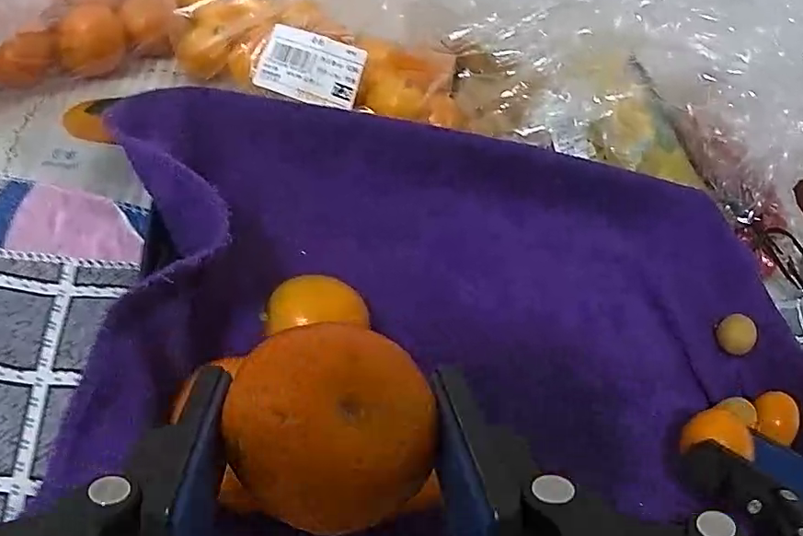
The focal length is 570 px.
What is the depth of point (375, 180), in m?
0.259
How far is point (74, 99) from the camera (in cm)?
26.5
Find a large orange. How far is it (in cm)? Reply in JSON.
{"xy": [327, 424], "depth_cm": 9.5}
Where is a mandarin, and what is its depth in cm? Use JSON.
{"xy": [317, 304], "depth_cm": 17.9}
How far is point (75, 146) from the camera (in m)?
0.241
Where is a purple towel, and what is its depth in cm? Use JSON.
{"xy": [521, 227], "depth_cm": 28.0}
